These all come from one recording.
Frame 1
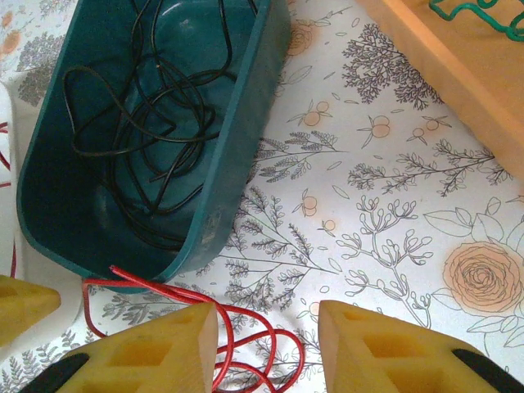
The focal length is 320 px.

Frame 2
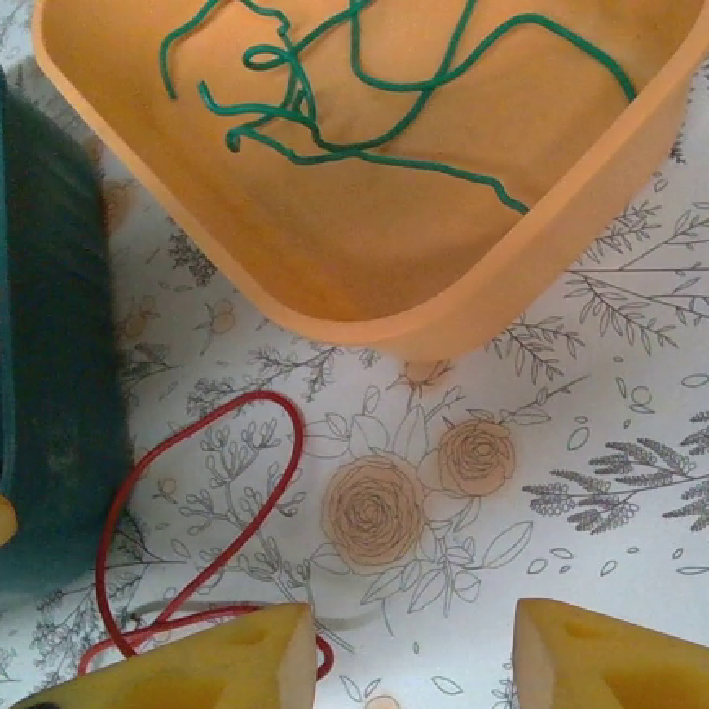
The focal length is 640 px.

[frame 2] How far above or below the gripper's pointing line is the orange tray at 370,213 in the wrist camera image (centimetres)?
up: 3.0cm
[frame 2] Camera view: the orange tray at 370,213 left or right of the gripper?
left
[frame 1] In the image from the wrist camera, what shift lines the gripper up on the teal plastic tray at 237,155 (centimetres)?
left: 1.7cm and up: 1.1cm
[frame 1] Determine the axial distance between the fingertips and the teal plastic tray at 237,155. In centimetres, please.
about 12.1cm
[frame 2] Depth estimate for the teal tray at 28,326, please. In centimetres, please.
about 22.6cm
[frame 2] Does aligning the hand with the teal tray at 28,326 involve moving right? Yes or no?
no
